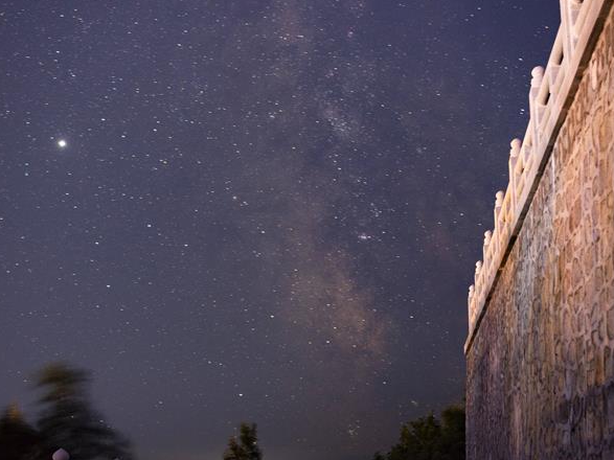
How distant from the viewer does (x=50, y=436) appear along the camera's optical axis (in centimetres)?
2746

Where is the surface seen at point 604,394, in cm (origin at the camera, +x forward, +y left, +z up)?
(543, -161, -89)

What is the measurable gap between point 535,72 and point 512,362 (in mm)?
3082

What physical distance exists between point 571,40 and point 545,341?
7.76 feet

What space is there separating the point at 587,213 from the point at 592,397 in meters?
1.08

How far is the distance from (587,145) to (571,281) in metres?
0.96

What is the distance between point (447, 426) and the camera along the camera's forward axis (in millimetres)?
34132

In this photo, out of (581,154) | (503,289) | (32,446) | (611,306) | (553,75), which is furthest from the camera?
(32,446)

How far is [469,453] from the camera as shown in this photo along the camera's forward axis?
18205 mm

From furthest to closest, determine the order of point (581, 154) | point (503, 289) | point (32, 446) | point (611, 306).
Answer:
point (32, 446) → point (503, 289) → point (581, 154) → point (611, 306)

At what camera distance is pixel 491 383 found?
12905 millimetres

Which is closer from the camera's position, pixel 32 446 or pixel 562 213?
pixel 562 213

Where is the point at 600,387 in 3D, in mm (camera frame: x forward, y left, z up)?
(5489, -1611, -863)

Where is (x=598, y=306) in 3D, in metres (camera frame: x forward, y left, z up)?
(5.57, -1.62, -0.43)

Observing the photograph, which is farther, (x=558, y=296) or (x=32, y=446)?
(x=32, y=446)

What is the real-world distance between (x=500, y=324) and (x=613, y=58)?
6.60 metres

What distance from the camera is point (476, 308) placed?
16116mm

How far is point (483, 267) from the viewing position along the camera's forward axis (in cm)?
1482

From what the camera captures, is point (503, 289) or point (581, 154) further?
point (503, 289)

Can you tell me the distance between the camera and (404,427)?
34.7 metres

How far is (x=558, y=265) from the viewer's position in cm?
707

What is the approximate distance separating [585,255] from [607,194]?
27.3 inches

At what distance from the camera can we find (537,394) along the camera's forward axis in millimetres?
8055
